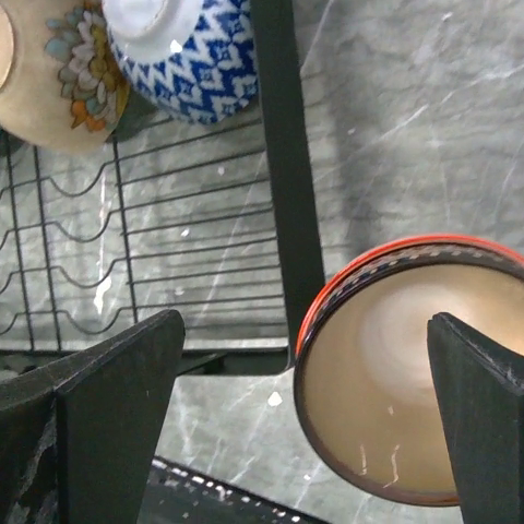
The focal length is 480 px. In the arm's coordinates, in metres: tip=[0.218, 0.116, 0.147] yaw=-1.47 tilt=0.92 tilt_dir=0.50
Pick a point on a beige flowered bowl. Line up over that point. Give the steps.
Beige flowered bowl: at (46, 82)
Where the gripper would land: (342, 307)
Error right in the image ≈ -0.214 m
Error up in the image ≈ 0.121 m
Image right, in the arm's axes = (cos(yaw), sin(yaw)) = (cos(-1.47), sin(-1.47)) = (0.101, -0.995)
Image up, in the arm's axes = (-sin(yaw), cos(yaw)) = (0.995, 0.101)
Move = error right × image right + error up × image up = -0.214 × (0.101, -0.995) + 0.121 × (0.995, 0.101) = (0.099, 0.225) m
New position = tip + move = (0.218, 0.116) + (0.099, 0.225) = (0.317, 0.341) m
Distance to move = √(0.099² + 0.225²) = 0.246 m
Lined up before moving (within 0.02 m)? 0.246 ≥ 0.02, so no
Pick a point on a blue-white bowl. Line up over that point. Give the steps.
Blue-white bowl: at (180, 40)
Where the gripper would land: (342, 307)
Error right in the image ≈ -0.109 m
Error up in the image ≈ 0.129 m
Image right, in the arm's axes = (cos(yaw), sin(yaw)) = (cos(-1.47), sin(-1.47)) = (0.101, -0.995)
Image up, in the arm's axes = (-sin(yaw), cos(yaw)) = (0.995, 0.101)
Move = error right × image right + error up × image up = -0.109 × (0.101, -0.995) + 0.129 × (0.995, 0.101) = (0.117, 0.121) m
New position = tip + move = (0.218, 0.116) + (0.117, 0.121) = (0.335, 0.237) m
Distance to move = √(0.117² + 0.121²) = 0.168 m
Lined up before moving (within 0.02 m)? 0.168 ≥ 0.02, so no
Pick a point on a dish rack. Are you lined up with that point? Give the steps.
Dish rack: at (43, 245)
Where the gripper would land: (342, 307)
Error right in the image ≈ -0.310 m
Error up in the image ≈ 0.019 m
Image right, in the arm's axes = (cos(yaw), sin(yaw)) = (cos(-1.47), sin(-1.47)) = (0.101, -0.995)
Image up, in the arm's axes = (-sin(yaw), cos(yaw)) = (0.995, 0.101)
Move = error right × image right + error up × image up = -0.310 × (0.101, -0.995) + 0.019 × (0.995, 0.101) = (-0.012, 0.310) m
New position = tip + move = (0.218, 0.116) + (-0.012, 0.310) = (0.206, 0.426) m
Distance to move = √((-0.012)² + 0.310²) = 0.310 m
Lined up (within 0.02 m)? 0.310 ≥ 0.02, so no
